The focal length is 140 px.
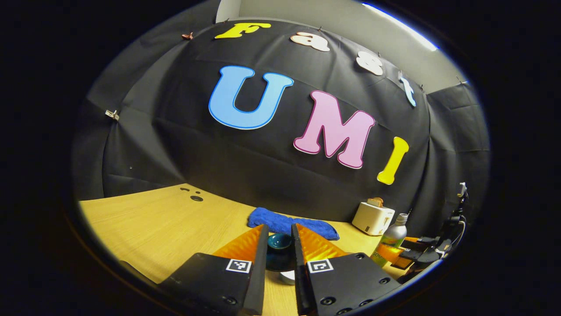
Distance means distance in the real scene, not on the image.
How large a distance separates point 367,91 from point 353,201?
26.38 inches

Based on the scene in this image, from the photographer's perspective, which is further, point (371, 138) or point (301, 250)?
point (371, 138)

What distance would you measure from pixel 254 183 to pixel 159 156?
0.487m

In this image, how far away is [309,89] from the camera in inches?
21.35

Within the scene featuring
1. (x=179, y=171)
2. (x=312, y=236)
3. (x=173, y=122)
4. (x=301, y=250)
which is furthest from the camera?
(x=179, y=171)

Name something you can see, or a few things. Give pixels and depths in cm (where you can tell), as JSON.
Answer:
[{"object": "counter", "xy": [145, 228]}, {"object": "dark blue teacup lid", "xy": [279, 251], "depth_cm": 10.2}]

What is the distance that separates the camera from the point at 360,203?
1.965ft

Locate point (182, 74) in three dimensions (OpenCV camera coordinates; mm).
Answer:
(-500, -517, 446)

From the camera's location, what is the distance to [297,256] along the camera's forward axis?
0.077 m

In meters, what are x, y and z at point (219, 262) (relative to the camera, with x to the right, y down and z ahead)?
(-0.036, 0.068, 0.058)

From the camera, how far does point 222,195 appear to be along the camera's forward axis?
575mm

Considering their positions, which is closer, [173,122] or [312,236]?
[312,236]

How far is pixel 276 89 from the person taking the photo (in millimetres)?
523

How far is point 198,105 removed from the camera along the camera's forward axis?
48.5 centimetres

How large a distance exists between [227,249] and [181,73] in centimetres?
84.7

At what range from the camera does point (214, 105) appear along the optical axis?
491mm

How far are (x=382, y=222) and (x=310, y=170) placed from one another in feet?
1.444

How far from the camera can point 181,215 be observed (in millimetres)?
306
